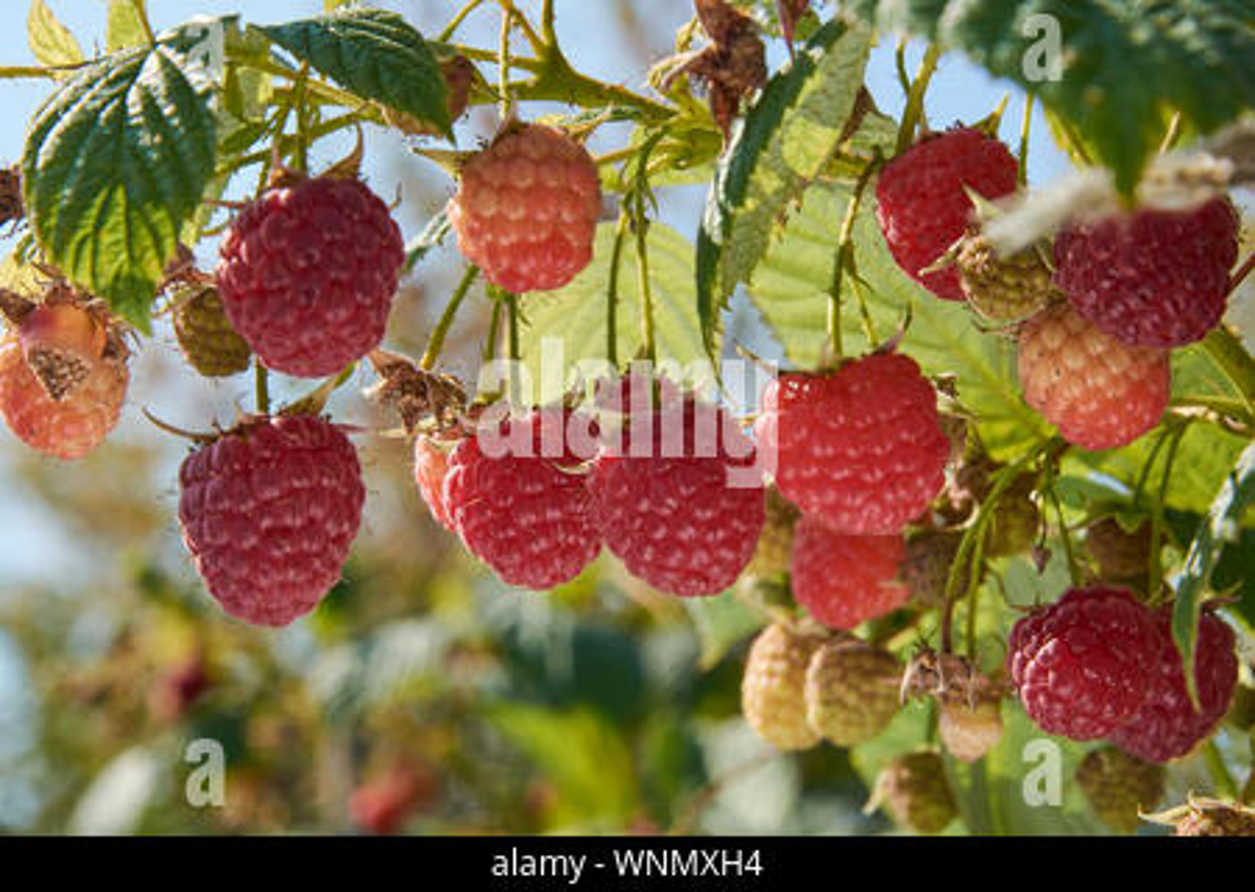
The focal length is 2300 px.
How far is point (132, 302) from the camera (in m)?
0.24
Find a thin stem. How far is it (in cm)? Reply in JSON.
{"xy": [977, 533], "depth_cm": 28.6}
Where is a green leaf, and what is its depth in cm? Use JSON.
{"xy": [776, 160], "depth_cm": 24.7}
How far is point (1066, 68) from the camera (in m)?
0.20
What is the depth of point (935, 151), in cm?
25.6
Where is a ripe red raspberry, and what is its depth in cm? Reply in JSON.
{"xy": [271, 514], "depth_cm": 26.7}
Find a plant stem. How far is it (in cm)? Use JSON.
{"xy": [846, 263], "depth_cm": 27.2}
